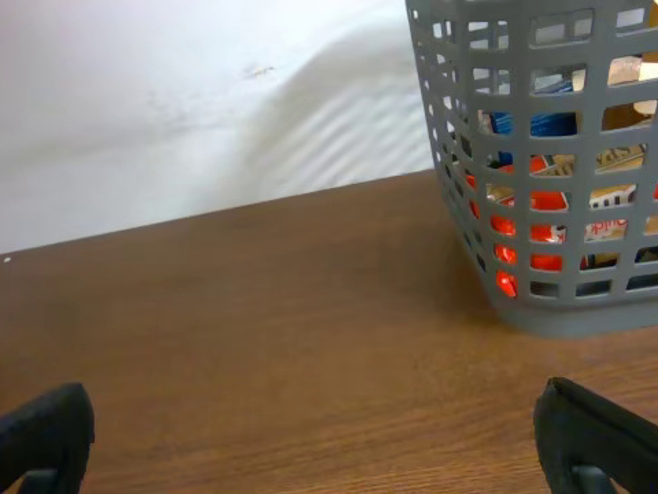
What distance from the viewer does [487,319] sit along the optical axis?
355 mm

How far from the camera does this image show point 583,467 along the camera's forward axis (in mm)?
82

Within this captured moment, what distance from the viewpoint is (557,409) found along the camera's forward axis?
0.290 ft

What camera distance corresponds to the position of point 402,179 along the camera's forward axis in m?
0.617

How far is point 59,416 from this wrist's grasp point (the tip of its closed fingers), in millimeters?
49

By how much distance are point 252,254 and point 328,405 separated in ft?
0.798

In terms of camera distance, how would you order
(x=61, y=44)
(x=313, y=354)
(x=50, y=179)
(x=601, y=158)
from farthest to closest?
1. (x=50, y=179)
2. (x=61, y=44)
3. (x=313, y=354)
4. (x=601, y=158)

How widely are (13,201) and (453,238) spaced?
595mm

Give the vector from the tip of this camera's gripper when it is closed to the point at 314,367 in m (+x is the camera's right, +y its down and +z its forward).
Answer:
(-0.009, 0.059, 0.248)

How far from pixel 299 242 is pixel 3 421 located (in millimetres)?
446

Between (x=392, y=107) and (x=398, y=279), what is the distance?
26.7cm

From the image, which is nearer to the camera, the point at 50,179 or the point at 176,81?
the point at 176,81

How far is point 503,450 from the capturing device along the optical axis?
25.9cm

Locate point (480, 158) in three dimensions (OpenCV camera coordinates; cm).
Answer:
(9.0, -5.3, 26.7)

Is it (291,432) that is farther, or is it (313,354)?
(313,354)

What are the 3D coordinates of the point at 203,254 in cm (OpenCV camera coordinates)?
(-15.0, 0.9, 53.2)

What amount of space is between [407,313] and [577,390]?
291mm

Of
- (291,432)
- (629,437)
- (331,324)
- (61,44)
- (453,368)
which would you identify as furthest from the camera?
(61,44)

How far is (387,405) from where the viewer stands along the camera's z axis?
300 mm

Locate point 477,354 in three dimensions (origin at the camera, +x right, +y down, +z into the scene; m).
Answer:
(0.108, 0.078, 0.324)

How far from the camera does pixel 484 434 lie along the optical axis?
0.887 ft

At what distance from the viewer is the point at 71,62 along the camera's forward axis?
52.8cm

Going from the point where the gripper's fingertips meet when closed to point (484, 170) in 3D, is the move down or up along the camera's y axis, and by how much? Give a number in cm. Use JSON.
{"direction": "up", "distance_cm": 8.0}

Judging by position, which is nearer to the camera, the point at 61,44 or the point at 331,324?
the point at 331,324

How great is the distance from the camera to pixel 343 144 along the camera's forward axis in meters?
0.604

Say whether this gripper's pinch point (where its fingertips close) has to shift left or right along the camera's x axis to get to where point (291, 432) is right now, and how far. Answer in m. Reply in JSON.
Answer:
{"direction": "left", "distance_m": 0.023}

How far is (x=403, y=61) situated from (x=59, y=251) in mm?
533
